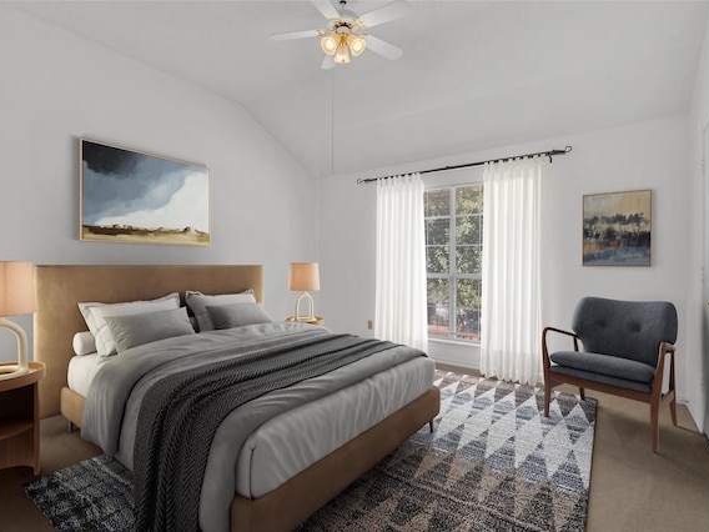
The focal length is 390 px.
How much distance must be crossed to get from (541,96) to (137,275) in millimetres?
4067

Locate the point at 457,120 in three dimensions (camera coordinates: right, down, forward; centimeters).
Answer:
(110, -156, 424)

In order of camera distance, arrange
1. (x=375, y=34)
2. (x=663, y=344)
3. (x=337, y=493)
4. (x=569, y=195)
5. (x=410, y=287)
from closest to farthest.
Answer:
(x=337, y=493) → (x=663, y=344) → (x=375, y=34) → (x=569, y=195) → (x=410, y=287)

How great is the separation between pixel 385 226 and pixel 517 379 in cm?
236

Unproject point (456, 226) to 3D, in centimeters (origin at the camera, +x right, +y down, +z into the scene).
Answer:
(125, -48, 486)

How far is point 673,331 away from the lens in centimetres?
304

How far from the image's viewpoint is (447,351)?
4860 mm

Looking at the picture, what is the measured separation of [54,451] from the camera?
252cm

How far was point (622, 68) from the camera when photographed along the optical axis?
10.8ft

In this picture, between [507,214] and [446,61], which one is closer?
[446,61]

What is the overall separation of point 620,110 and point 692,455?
2.84m

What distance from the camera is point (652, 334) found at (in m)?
3.18

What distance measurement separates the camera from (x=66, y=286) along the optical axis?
9.95 feet

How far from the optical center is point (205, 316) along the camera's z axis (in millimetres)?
3561

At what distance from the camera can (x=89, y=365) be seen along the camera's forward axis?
107 inches

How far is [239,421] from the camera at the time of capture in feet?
5.43

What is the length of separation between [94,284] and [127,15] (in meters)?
2.16

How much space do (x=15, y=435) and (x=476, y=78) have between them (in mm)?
4329

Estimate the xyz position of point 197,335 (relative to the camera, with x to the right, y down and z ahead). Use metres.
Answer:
(-1.22, 0.54, 3.02)

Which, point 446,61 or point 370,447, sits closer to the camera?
point 370,447

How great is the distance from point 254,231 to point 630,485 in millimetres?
4173

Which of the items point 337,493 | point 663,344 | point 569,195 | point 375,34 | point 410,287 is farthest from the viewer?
point 410,287

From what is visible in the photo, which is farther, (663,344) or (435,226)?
(435,226)
